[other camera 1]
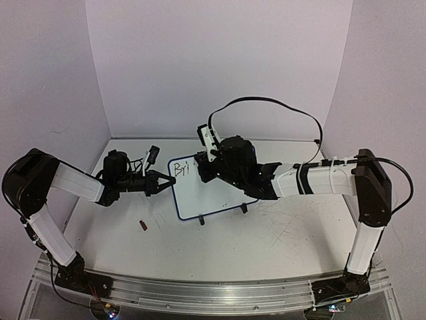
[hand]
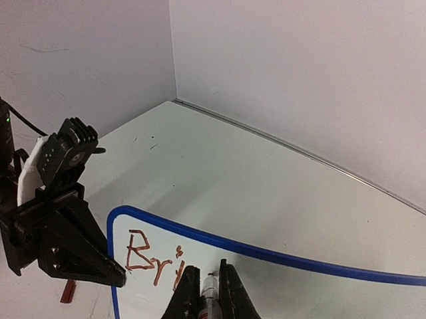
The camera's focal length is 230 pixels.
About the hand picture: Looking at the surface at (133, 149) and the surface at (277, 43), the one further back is the surface at (133, 149).
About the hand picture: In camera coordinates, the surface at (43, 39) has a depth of 353 millimetres.
